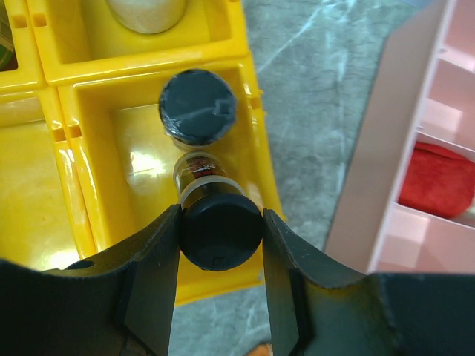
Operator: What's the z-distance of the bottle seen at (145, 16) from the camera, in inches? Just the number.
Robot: 8.4
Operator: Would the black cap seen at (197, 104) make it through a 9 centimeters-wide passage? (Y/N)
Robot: Y
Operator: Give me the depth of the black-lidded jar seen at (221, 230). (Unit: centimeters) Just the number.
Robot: 13.4
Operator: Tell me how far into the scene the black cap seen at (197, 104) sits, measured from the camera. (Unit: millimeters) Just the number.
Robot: 152
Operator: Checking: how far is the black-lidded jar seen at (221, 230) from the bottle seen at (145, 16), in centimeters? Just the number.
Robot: 17.6
